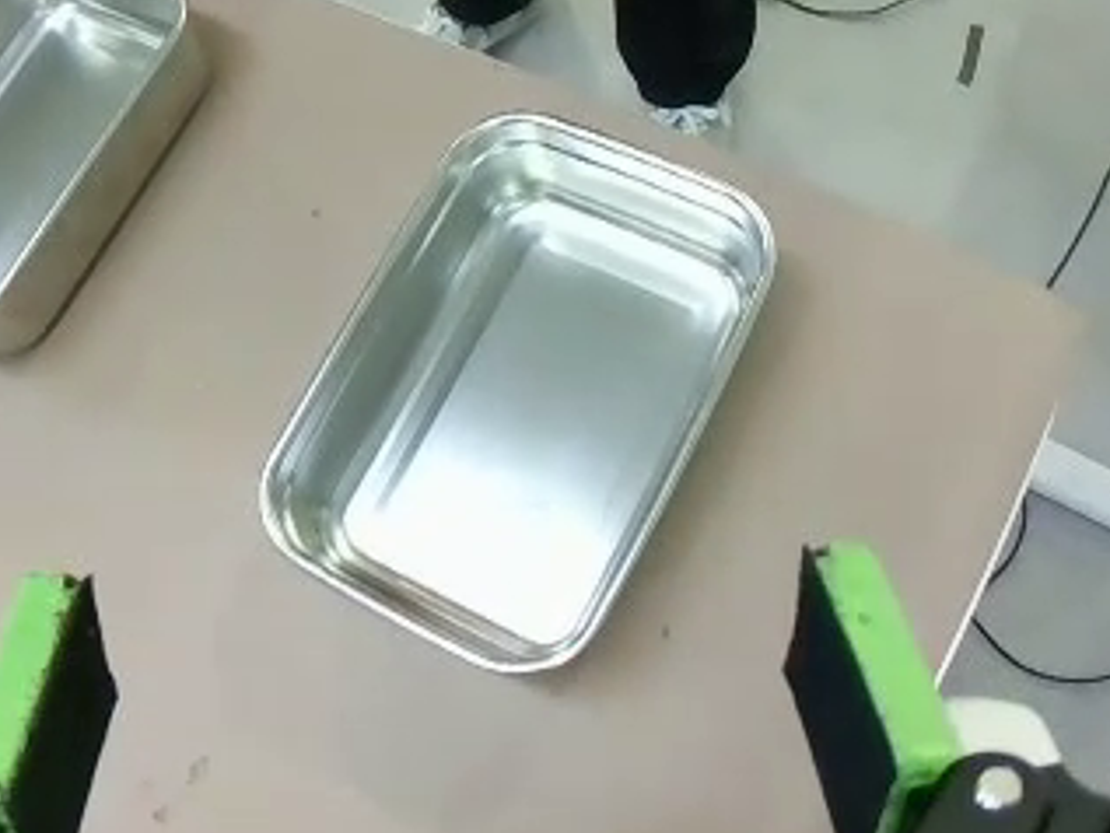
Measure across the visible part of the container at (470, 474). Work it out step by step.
Physical span ≈ 13.0 cm
Edge pixels: (364, 297), (682, 468)
Span in pixels = √((682 − 364)² + (468 − 297)²) = 361 px
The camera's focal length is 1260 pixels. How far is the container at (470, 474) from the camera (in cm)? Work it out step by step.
Depth = focal length × physical span ÷ span in pixels = 1260 × 13.0 ÷ 361 = 45.4 cm
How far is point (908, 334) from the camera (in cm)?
44.8
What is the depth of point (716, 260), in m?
0.465
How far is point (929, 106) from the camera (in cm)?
143.3
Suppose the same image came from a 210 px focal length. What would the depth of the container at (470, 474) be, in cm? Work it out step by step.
Depth = focal length × physical span ÷ span in pixels = 210 × 13.0 ÷ 361 = 7.6 cm
